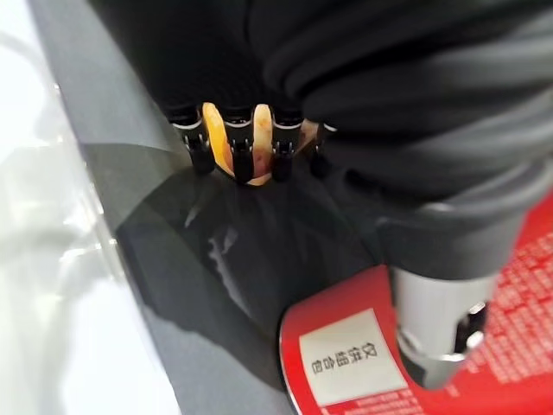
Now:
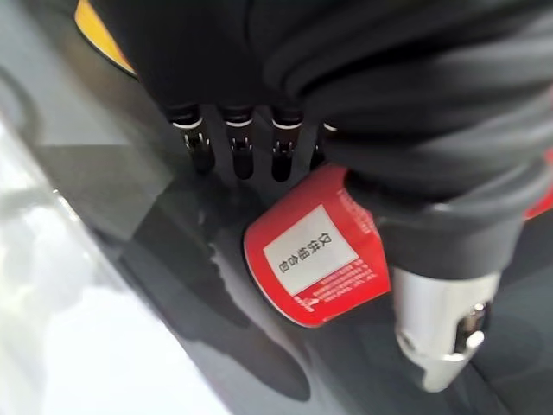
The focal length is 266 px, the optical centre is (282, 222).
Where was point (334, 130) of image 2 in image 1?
on the gripper
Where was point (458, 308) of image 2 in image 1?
on the gripper
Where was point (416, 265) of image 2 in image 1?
on the gripper
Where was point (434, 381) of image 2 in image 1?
on the gripper
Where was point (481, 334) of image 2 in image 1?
on the gripper
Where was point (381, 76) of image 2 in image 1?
on the gripper
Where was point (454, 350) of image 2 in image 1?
on the gripper
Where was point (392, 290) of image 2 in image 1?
on the gripper
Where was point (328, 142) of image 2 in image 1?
on the gripper
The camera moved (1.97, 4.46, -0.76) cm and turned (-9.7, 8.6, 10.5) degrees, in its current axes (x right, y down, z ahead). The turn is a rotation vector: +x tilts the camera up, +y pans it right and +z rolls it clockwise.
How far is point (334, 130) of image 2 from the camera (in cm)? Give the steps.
In image 1: it moves with the camera, so can't triangulate
Depth by eye ~ 6.3 cm
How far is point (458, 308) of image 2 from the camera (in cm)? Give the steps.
In image 1: it moves with the camera, so can't triangulate
Depth by eye ~ 6.5 cm
